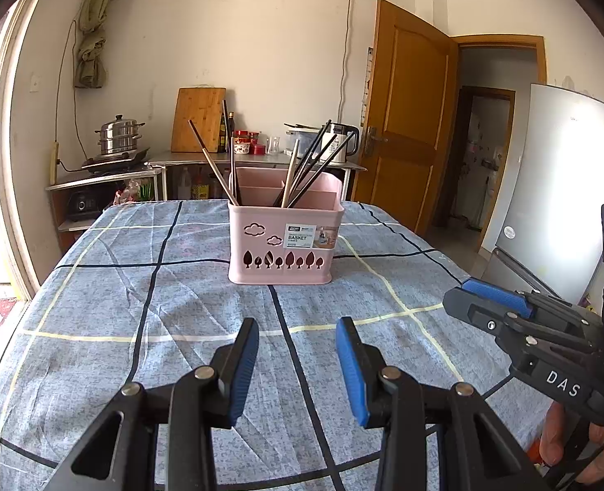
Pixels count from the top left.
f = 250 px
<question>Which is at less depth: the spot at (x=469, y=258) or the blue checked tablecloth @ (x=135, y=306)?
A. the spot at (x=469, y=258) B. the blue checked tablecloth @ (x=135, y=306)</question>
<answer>B</answer>
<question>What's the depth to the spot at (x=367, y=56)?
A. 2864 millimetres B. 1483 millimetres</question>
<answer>B</answer>
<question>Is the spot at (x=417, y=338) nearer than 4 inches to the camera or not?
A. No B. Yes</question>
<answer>A</answer>
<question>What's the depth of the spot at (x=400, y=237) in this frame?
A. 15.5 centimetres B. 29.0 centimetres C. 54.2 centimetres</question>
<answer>C</answer>
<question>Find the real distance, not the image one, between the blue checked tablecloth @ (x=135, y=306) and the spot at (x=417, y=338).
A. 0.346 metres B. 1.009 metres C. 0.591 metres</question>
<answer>A</answer>
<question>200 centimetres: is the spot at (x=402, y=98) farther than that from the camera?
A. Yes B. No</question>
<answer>B</answer>
